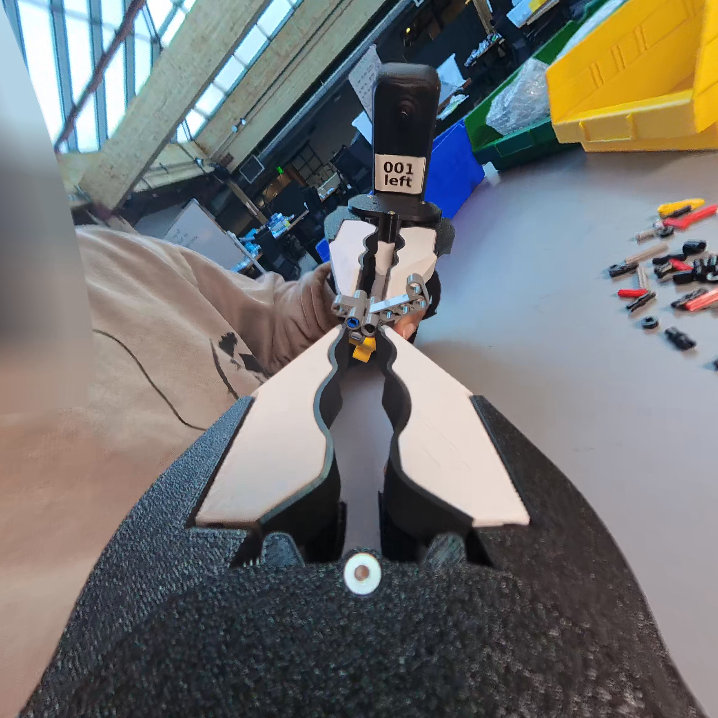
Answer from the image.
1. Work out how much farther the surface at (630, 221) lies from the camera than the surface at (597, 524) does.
It's 19.5 cm deeper.
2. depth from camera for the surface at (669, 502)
The surface at (669, 502) sits about 12.5 cm away.
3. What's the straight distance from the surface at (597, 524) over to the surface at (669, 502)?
The distance is about 10.3 cm.
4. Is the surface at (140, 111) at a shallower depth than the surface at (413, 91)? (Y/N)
N.
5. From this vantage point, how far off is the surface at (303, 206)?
499.2 cm or so.
